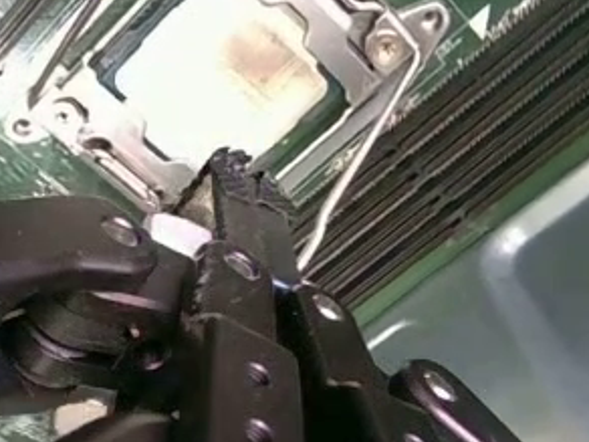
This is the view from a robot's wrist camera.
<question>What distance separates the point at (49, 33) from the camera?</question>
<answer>7.8 in.</answer>
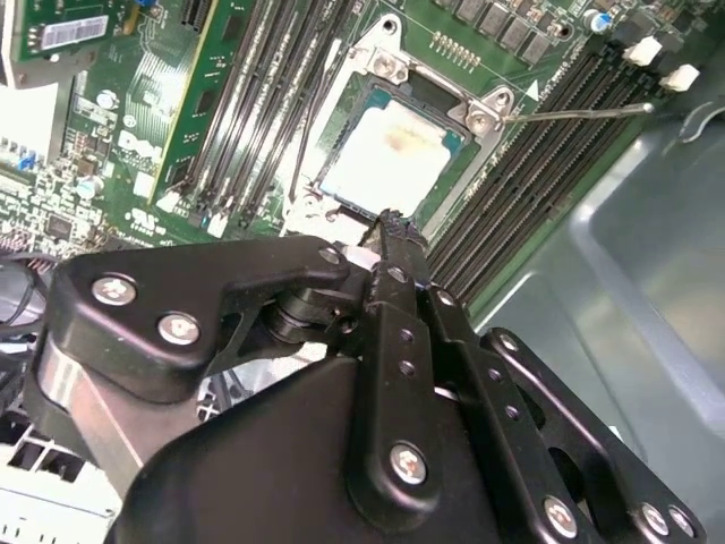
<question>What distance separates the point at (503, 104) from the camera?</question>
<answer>7.5 in.</answer>
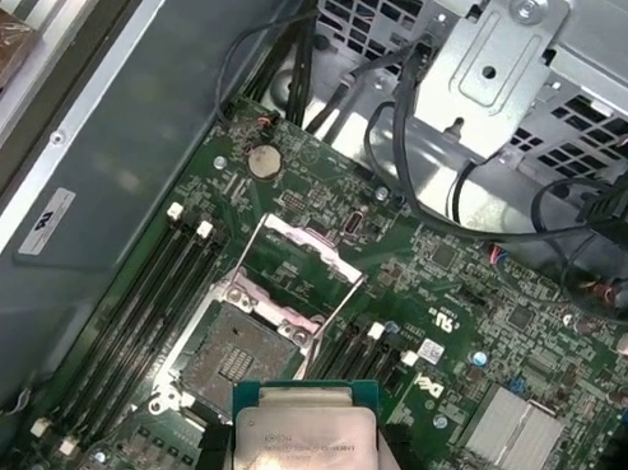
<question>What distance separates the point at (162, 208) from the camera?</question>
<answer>12.0 in.</answer>
